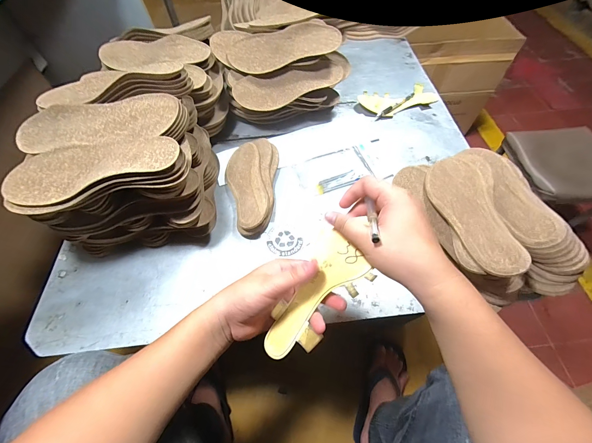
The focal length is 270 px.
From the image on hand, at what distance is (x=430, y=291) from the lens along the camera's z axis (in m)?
0.261

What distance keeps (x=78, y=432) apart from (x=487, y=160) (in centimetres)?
65.9

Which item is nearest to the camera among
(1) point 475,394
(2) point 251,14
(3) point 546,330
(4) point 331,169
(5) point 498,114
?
(1) point 475,394

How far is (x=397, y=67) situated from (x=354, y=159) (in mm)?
408

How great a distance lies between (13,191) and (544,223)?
2.422 feet

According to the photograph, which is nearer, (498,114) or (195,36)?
(195,36)

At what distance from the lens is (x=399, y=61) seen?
2.661 feet

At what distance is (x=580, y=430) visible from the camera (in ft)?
0.669

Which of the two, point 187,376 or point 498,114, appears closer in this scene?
point 187,376

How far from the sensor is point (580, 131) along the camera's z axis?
816mm

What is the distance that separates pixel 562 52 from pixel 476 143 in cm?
109.2

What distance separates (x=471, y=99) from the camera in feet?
3.472

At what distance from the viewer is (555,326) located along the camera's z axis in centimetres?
84.3

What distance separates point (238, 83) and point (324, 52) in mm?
198

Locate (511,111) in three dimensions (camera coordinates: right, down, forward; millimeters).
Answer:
(1073, -547, 1326)

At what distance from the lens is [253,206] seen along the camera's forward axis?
0.504 meters

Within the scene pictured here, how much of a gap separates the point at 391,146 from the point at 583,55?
2.078 metres

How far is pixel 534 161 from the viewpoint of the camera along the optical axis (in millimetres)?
848

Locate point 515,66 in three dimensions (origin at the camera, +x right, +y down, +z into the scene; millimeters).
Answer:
(1353, -955, 1639)

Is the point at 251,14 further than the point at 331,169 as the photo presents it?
Yes

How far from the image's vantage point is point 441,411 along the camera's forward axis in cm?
33.0

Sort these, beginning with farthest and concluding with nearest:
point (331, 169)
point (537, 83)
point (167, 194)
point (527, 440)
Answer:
point (537, 83)
point (331, 169)
point (167, 194)
point (527, 440)

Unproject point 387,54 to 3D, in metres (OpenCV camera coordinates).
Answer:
(0.286, -0.525, 0.834)
